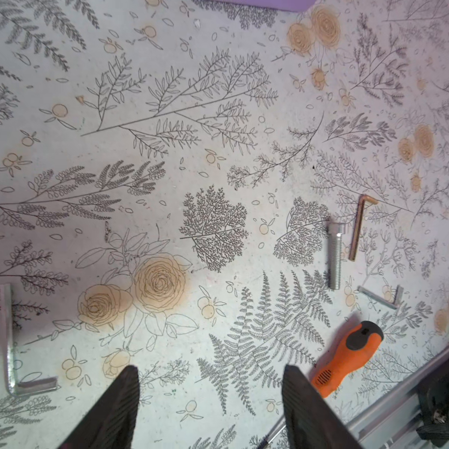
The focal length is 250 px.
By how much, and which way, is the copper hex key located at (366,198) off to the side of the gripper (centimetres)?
17 cm right.
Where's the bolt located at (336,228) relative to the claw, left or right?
Right.
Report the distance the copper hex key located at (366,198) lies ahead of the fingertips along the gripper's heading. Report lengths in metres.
About 0.19 m.
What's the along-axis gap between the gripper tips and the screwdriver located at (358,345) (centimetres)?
About 10 cm.
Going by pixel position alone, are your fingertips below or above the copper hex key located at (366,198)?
Below.
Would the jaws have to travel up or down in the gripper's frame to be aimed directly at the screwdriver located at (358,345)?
Down.
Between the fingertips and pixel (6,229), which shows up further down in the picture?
The fingertips.
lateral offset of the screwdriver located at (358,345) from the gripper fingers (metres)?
0.14 m right.
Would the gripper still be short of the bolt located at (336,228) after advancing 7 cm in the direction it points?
Yes.
